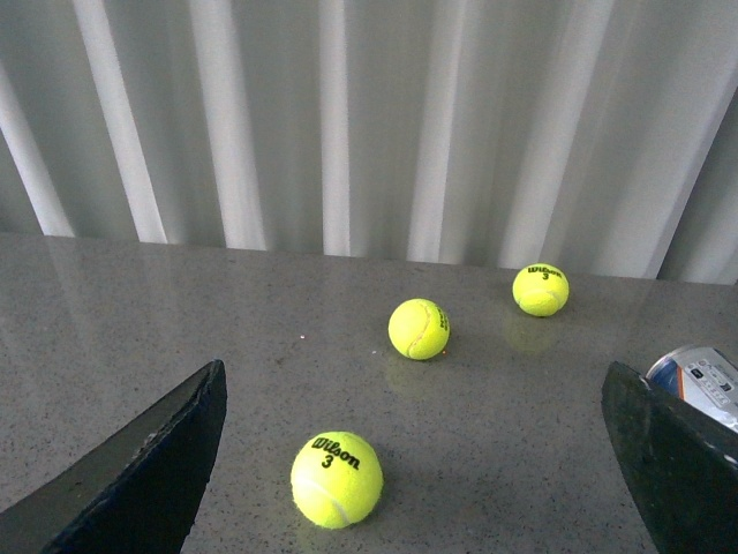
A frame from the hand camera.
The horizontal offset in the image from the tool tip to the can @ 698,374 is 9.5 inches to the right.
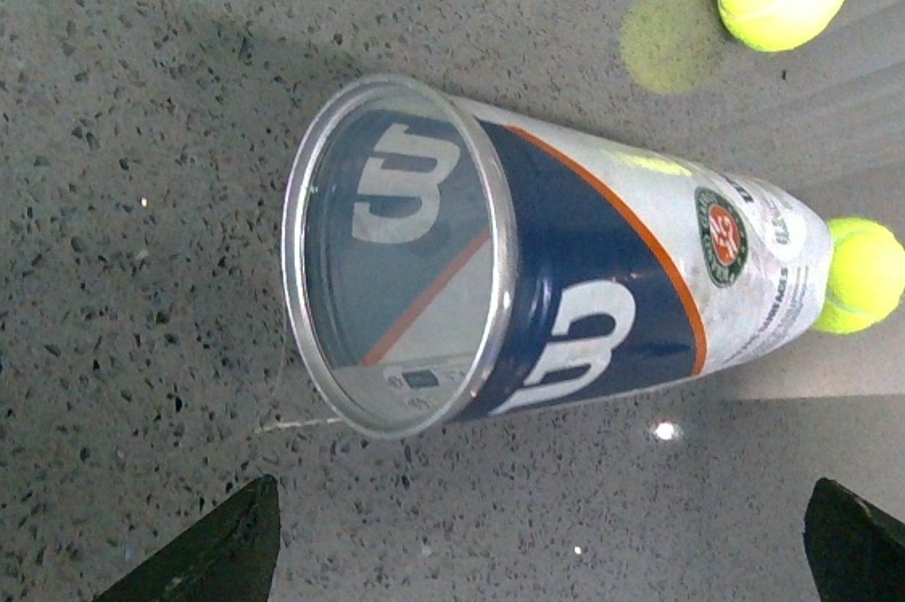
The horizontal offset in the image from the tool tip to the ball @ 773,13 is 5.8 inches to the right.
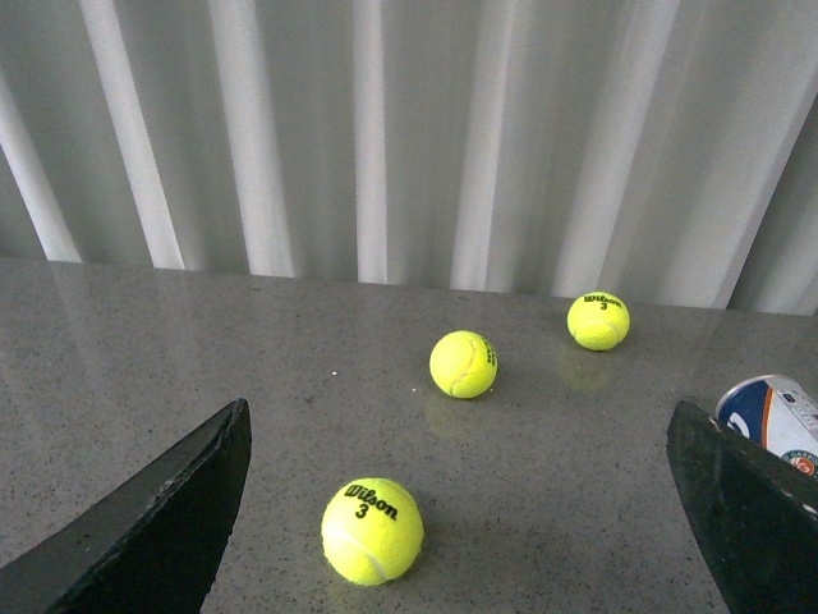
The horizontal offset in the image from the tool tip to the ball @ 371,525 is 1.3 inches to the left.
